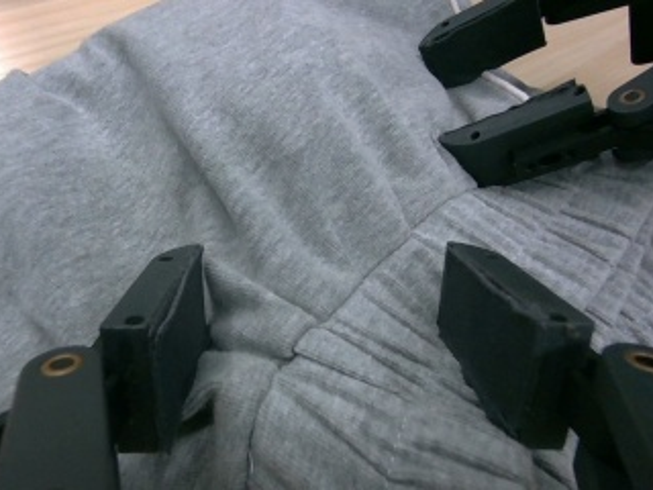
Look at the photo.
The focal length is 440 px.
- the surface at 29,52 observed depth: 0.160 m.
- depth reading for the surface at 119,211: 0.110 m.
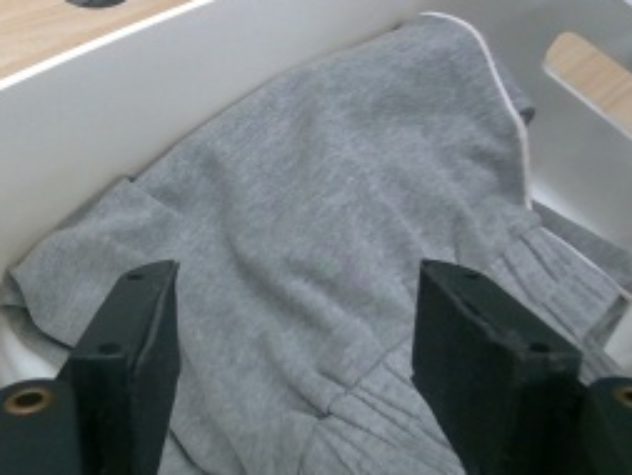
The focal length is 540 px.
- the surface at 515,261 observed depth: 0.219 m.
- depth reading for the surface at 443,201: 0.224 m.
